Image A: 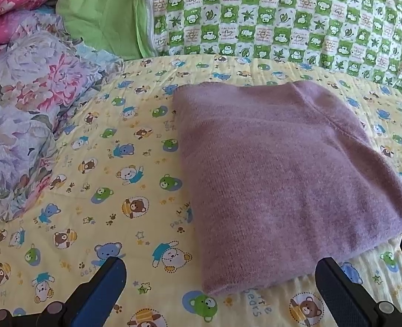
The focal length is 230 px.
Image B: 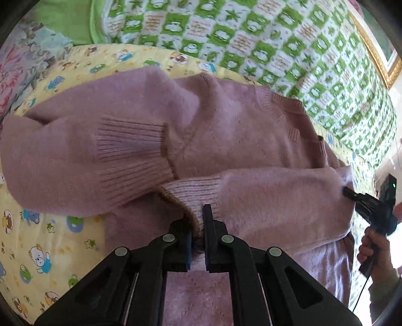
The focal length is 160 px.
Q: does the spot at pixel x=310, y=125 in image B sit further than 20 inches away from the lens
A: no
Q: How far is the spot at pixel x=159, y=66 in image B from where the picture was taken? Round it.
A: Looks like 7 inches.
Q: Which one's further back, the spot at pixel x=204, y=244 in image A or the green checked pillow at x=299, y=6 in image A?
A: Farther: the green checked pillow at x=299, y=6 in image A
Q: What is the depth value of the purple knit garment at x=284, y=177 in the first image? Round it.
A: 7 inches, roughly.
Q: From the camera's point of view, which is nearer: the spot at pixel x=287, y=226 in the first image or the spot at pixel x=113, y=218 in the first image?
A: The spot at pixel x=287, y=226 in the first image sits closer.
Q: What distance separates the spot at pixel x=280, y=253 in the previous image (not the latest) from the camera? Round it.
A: It's 6 inches away.
